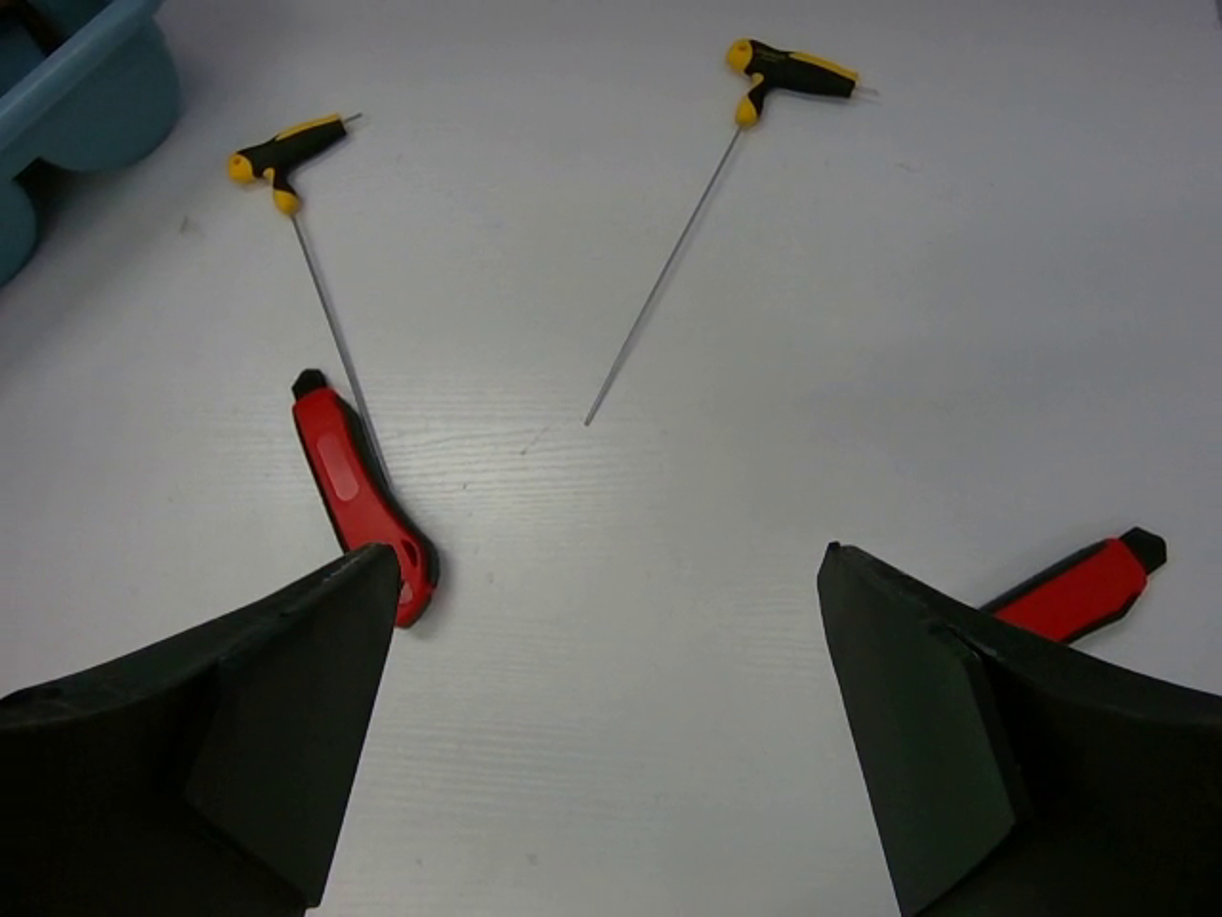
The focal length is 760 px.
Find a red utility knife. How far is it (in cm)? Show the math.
Location: (367, 514)
Endpoints: (329, 514), (386, 482)
Size in the image = sqrt((386 - 329)^2 + (514 - 482)^2) = 65 px
Actual size ≈ 3.2 cm
Distance = focal length * actual size / size in the image = 760 * 3.2 / 65 = 37.4 cm
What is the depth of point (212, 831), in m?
0.082
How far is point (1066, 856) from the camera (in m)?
0.068
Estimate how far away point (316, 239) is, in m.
0.452
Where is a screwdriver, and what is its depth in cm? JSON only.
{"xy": [795, 71], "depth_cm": 42.6}
